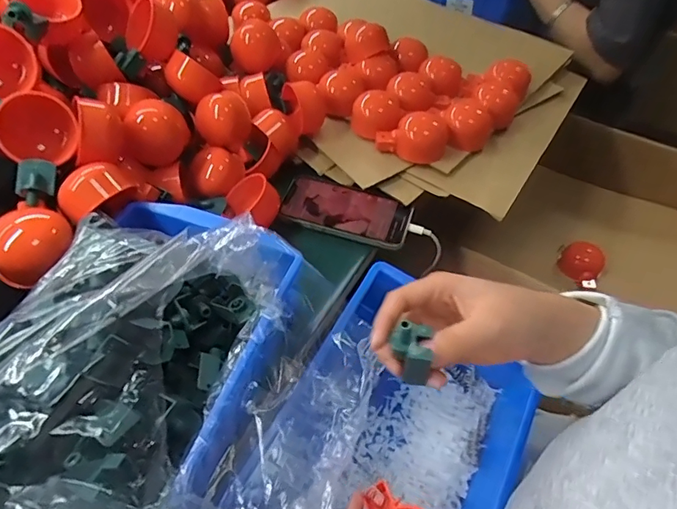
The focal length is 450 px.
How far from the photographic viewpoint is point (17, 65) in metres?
0.405

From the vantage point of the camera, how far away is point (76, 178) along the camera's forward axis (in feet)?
1.303

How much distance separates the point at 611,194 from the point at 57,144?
0.851 m

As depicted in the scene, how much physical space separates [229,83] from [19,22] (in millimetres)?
212

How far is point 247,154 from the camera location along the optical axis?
1.725 ft

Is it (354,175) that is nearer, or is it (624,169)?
(354,175)

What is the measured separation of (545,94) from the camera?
64.1 centimetres

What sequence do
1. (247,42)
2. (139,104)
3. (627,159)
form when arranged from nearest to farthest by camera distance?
(139,104)
(247,42)
(627,159)

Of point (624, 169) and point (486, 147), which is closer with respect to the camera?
point (486, 147)

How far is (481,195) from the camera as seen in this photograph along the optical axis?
1.678ft

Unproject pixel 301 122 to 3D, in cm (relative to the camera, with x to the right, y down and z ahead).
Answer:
(-4.4, -15.7, 53.8)

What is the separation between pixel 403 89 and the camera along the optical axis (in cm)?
57.7

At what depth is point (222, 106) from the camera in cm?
50.9

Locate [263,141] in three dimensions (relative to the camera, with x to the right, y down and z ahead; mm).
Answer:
(-87, -132, 528)

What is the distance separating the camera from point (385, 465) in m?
0.438

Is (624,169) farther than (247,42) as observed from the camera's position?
Yes

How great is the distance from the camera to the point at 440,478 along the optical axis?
433 millimetres

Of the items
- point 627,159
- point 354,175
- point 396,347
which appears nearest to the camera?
point 396,347

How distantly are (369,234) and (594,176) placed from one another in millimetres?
534

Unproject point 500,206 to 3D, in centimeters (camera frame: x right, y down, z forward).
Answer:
(18.2, -5.4, 50.9)

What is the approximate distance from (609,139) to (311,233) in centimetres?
57.0

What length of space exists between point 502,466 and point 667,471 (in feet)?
0.712

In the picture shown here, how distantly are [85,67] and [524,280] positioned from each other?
0.559 m
